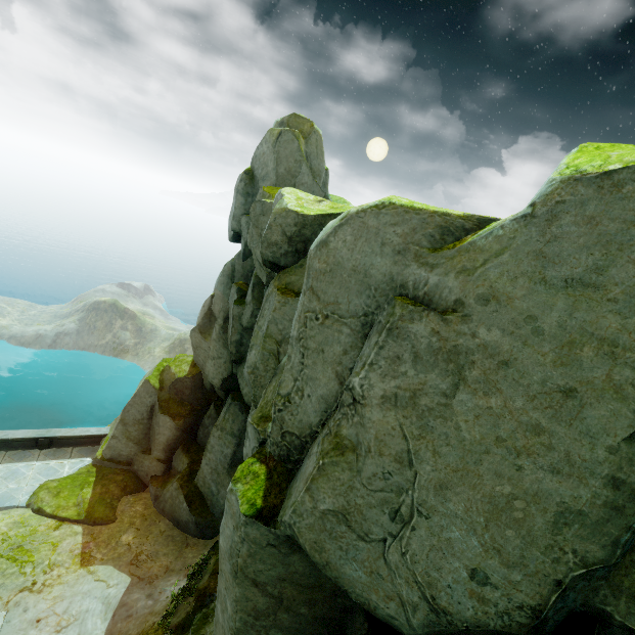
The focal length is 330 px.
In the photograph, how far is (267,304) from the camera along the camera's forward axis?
8406 millimetres

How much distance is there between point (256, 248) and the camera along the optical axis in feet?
37.6

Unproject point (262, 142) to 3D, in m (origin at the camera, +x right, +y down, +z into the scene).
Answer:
(-2.42, -7.66, 14.37)

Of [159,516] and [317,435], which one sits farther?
[159,516]

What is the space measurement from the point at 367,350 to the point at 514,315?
1.51 m

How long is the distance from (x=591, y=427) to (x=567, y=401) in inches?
10.0

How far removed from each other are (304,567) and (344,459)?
5.91 feet

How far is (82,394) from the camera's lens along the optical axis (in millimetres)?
44143

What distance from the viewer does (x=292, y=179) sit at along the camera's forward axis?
13943mm

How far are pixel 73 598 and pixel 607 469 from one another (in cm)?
1805

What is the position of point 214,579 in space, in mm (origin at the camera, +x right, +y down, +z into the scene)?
(-3242, 8207, 10267)

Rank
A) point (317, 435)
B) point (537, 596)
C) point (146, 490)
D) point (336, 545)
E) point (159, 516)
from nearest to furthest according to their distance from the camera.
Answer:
point (537, 596), point (336, 545), point (317, 435), point (159, 516), point (146, 490)

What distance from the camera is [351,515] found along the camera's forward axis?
364cm

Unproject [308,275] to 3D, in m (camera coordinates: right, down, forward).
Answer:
(-0.13, -0.59, 4.55)

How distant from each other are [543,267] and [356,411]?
239 cm

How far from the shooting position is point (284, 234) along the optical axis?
8260mm

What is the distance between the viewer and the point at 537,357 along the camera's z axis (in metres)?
2.91

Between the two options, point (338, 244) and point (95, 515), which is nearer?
point (338, 244)

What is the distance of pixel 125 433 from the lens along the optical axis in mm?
18403

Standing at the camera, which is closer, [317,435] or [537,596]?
[537,596]

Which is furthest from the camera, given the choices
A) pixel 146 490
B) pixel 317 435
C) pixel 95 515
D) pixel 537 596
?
pixel 146 490

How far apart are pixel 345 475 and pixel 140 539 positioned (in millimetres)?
16682

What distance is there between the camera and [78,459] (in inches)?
751
